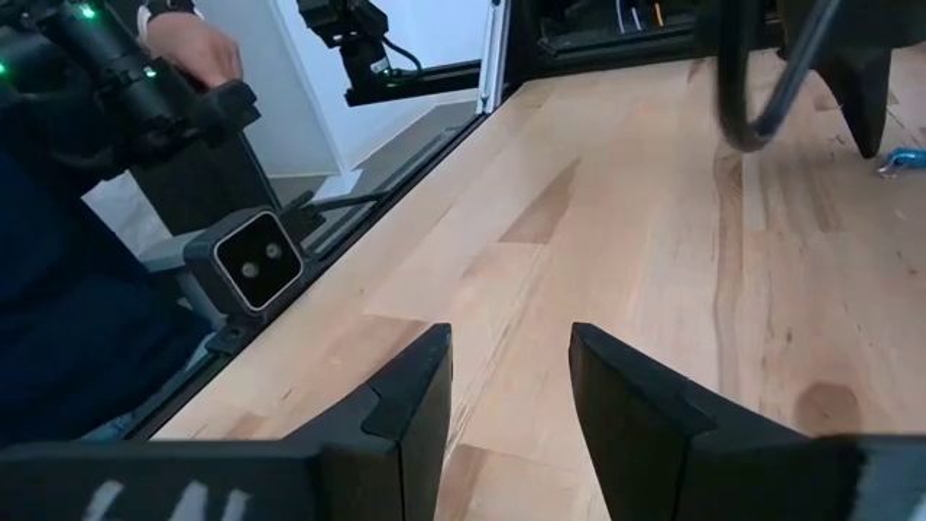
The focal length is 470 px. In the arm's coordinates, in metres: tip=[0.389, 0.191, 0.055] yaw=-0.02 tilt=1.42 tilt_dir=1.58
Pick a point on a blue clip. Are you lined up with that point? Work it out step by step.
Blue clip: pixel (899, 158)
Spot straight below the gripper: (554, 502)
Error right in the image ≈ 0.206 m
Error up in the image ≈ 0.149 m
Image right, in the arm's axes = (cos(yaw), sin(yaw)) = (cos(-0.02), sin(-0.02)) = (1.000, -0.020)
Image up, in the arm's axes = (-sin(yaw), cos(yaw)) = (0.020, 1.000)
Move = error right × image right + error up × image up = 0.206 × (1.000, -0.020) + 0.149 × (0.020, 1.000) = (0.209, 0.145) m
Target = tip + move = (0.389, 0.191) + (0.209, 0.145) = (0.598, 0.336) m
Distance to move = √(0.209² + 0.145²) = 0.254 m
Lined up (within 0.02 m)? 0.254 ≥ 0.02, so no
